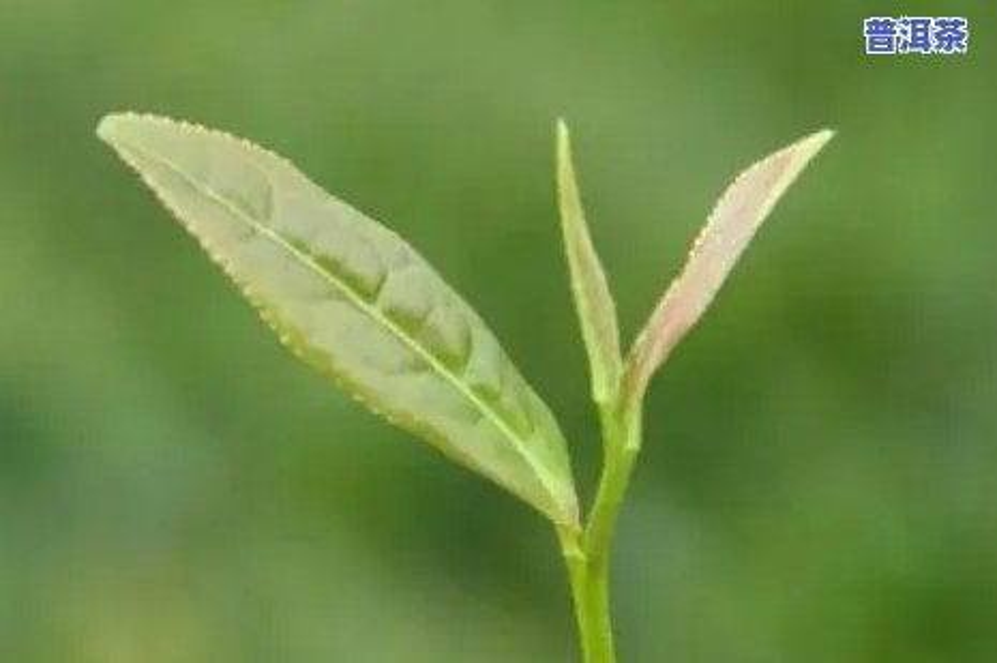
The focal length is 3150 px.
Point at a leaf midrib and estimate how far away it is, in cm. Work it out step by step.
Location: (359, 305)
Opposite edges: (118, 138), (560, 507)
Size in pixels = √((560 - 118)² + (507 - 138)²) = 576 px
True size ≈ 4.1 cm
Depth = focal length · true size / size in pixels = 3150 · 4.1 / 576 = 22.4 cm
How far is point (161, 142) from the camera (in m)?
0.217
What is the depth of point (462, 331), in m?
0.227
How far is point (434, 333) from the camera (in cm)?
22.6
